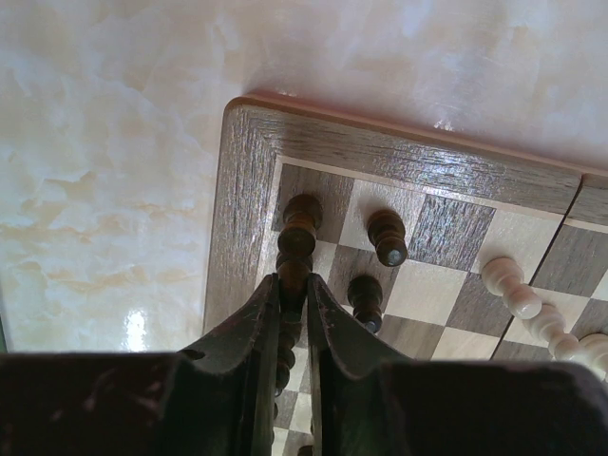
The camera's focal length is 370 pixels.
Between the board at pixel column 249, row 181 and pixel column 175, row 232, how far is it, in centimeters? Digits only.
6.4
Checking: how far is pixel column 285, row 111 from my camera right now, in centimeters? Digits only.
14.4
Which is at a greater distance from the camera, the board at pixel column 249, row 181 or pixel column 175, row 232?
pixel column 175, row 232
How far is pixel column 490, row 98 from where the picture was taken, in centimeters? Digits only.
15.9
Depth estimate for pixel column 216, row 226, please. Report lengths in centimeters. Digits only.
16.6
From where this photo was taken, how far away is pixel column 30, row 59, in centimeters? Digits only.
16.6
At what distance from the camera does pixel column 40, row 112 appear, in centimeters? Digits only.
17.5
What's the depth of pixel column 256, row 199 in this frame, in centimeters? Digits only.
15.9
